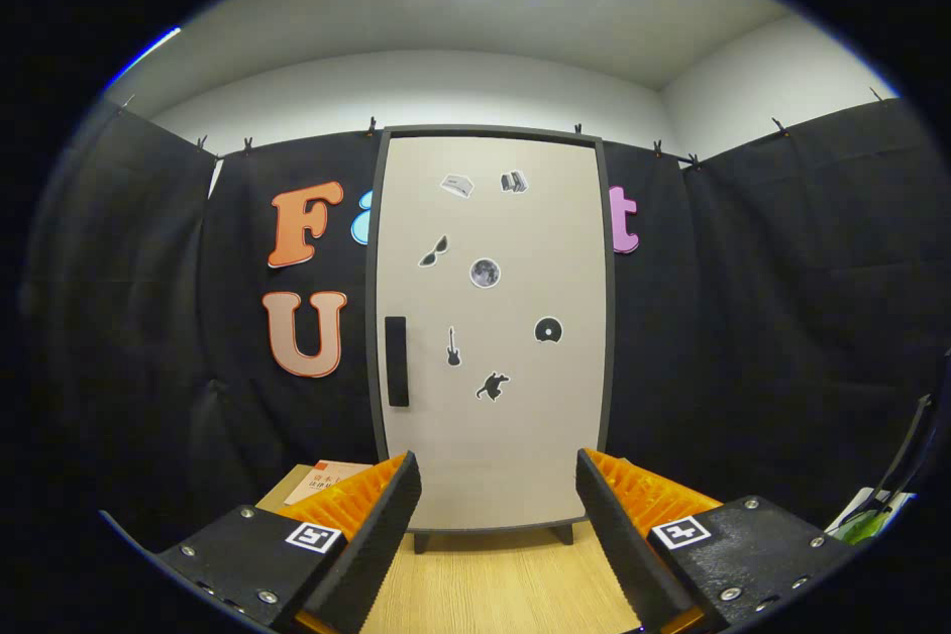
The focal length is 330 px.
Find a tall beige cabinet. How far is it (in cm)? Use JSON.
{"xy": [494, 326], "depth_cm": 46.0}
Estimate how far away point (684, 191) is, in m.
1.17
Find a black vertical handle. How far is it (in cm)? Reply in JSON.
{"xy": [398, 361], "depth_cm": 43.9}
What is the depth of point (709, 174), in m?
1.04
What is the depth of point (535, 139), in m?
0.46
